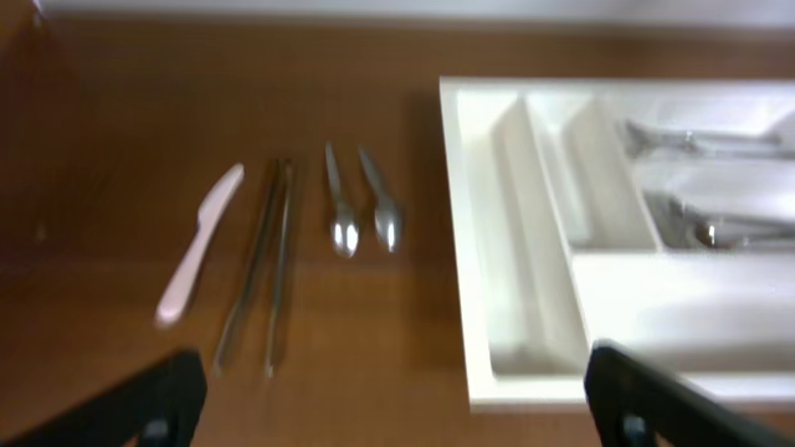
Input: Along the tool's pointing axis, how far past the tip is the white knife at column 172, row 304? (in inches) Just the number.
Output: 8.3
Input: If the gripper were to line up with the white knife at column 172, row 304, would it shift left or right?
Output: left
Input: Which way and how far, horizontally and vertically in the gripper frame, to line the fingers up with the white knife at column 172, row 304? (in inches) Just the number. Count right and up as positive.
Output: (-7.8, -5.7)
